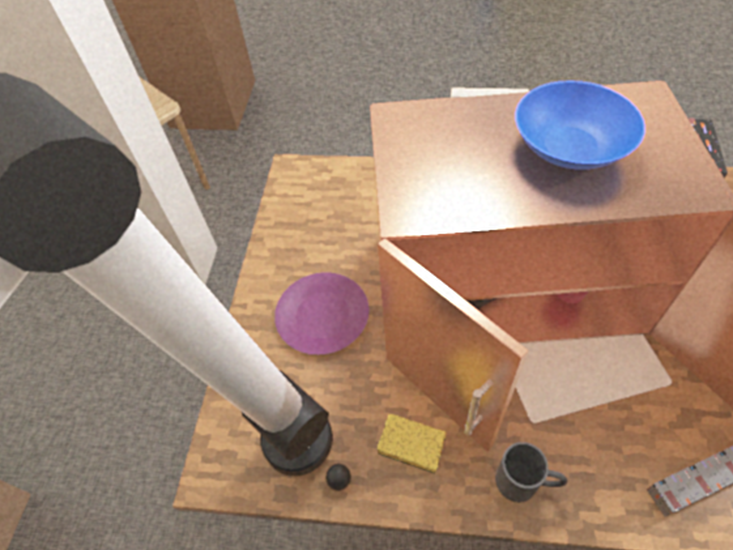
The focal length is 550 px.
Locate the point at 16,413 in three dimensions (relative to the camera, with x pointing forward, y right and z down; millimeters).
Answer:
(1983, -1234, 486)

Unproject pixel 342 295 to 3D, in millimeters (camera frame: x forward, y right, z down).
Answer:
(1152, -48, 43)

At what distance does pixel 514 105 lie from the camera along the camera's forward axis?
36.12 inches

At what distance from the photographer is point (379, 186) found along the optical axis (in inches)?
32.69

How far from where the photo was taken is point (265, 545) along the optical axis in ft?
5.55

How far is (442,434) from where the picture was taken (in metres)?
0.96

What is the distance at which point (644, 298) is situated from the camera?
1.06 metres

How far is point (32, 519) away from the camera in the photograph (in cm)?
177.8

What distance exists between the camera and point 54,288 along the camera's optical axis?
89.93 inches

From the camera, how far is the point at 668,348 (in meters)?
1.03

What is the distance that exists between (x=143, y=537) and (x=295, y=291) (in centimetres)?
109.2

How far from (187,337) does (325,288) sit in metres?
0.64

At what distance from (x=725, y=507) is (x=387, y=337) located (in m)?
0.60

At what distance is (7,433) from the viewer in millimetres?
1944

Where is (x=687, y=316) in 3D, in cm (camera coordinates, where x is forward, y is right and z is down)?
(95.1, 55.6, 7.2)

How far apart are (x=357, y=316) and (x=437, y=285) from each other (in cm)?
41.2
